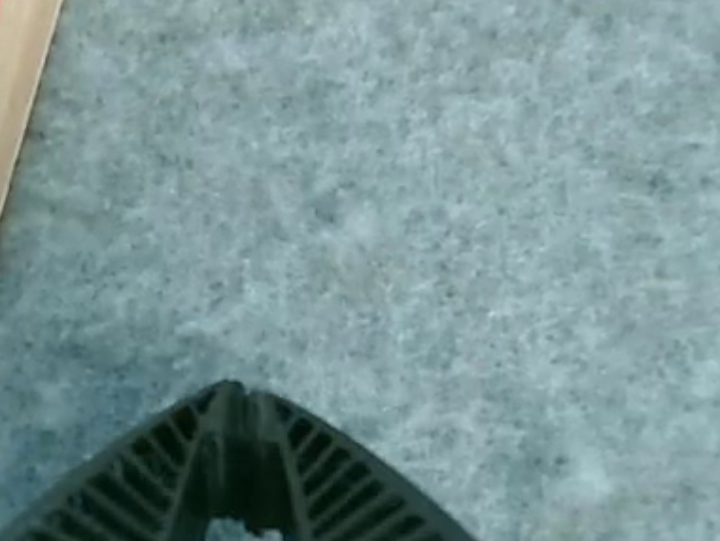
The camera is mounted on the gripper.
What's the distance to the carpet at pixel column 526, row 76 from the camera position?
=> Approx. 170 mm
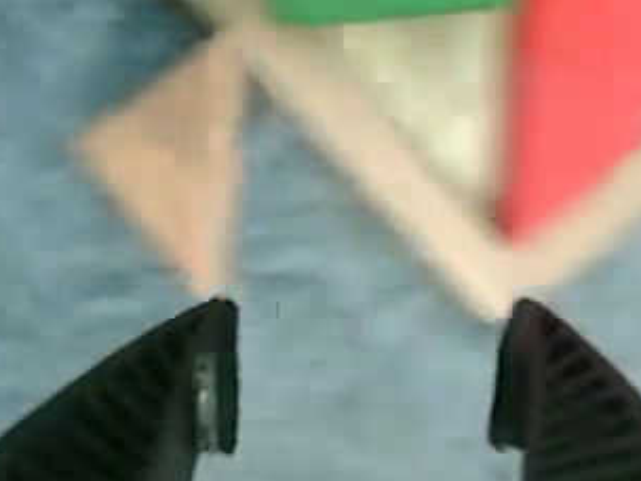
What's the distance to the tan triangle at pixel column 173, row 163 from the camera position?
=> Approx. 152 mm
